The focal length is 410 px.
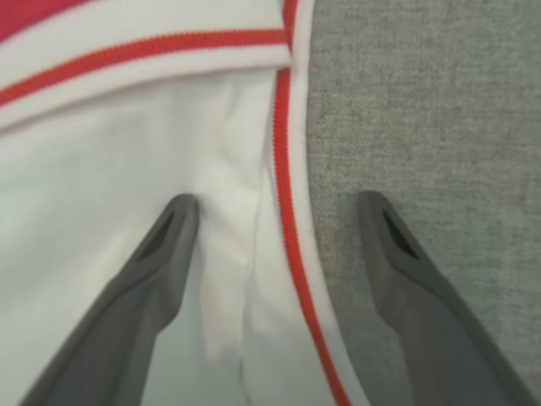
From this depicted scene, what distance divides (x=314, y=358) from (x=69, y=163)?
0.07m

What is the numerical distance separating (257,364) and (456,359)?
0.05 meters

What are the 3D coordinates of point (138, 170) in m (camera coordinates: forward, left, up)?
(0.097, 0.032, 0.008)

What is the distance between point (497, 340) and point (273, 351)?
5.2 centimetres

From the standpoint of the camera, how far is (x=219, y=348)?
10.3 cm

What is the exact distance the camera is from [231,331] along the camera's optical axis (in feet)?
0.34

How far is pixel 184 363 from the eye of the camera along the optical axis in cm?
10.3

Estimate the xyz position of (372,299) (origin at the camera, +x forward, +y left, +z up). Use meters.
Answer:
(0.099, -0.024, -0.023)

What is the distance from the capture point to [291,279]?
100 mm

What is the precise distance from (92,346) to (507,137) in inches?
3.82

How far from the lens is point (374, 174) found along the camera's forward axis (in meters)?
0.10

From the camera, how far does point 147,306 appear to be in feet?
0.24

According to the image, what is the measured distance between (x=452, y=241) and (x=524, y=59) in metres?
0.05

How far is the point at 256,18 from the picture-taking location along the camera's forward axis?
8.8 cm

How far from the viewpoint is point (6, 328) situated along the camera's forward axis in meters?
0.10

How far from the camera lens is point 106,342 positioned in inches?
2.60

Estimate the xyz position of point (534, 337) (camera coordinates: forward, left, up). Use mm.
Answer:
(95, -60, -31)

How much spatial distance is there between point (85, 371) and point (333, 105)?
7.6 centimetres
